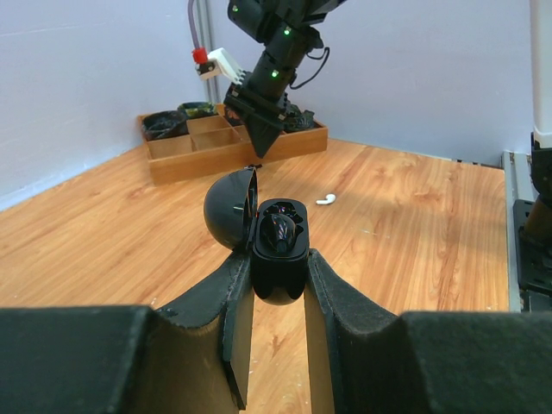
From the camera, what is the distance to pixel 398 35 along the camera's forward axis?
67.1 cm

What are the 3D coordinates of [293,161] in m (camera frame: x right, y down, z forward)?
(0.024, -0.094, 0.660)

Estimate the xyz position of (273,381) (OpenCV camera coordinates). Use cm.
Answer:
(-0.7, 15.3, 29.8)

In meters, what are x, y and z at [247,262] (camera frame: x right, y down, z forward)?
(-0.012, 0.018, 0.117)

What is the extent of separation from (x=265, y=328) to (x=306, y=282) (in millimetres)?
245

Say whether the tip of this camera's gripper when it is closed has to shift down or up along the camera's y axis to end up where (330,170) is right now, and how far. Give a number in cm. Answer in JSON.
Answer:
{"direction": "up", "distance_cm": 9.2}

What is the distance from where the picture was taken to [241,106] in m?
0.500

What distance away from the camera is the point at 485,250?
43.5 cm

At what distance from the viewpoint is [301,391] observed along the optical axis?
29.0cm

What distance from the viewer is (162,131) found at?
631 millimetres

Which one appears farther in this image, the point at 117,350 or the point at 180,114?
the point at 180,114

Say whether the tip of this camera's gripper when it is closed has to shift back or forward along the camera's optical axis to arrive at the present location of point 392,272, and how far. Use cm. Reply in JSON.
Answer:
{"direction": "forward", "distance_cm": 25.7}

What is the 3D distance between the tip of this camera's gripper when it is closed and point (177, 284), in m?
0.284

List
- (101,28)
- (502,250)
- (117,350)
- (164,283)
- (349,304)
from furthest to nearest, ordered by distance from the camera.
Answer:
(101,28), (502,250), (164,283), (349,304), (117,350)

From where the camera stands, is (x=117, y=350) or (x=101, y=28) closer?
(x=117, y=350)

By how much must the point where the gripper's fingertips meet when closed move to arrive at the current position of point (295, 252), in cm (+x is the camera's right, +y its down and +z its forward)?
(0.5, -0.4, -3.6)

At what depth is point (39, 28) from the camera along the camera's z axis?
54.2 cm

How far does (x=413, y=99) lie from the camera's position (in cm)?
72.0

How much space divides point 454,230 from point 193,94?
0.728 m

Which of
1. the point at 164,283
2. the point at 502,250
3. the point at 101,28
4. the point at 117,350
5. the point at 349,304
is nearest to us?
the point at 117,350

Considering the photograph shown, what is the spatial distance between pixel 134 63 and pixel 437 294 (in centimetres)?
72.0

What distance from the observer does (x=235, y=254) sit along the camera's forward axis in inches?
4.88

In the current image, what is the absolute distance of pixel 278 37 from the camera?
1.511ft

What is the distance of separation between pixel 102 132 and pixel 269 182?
0.377 metres

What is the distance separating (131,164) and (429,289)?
1.880 ft

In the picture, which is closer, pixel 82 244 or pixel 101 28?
pixel 82 244

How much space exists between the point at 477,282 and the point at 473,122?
433mm
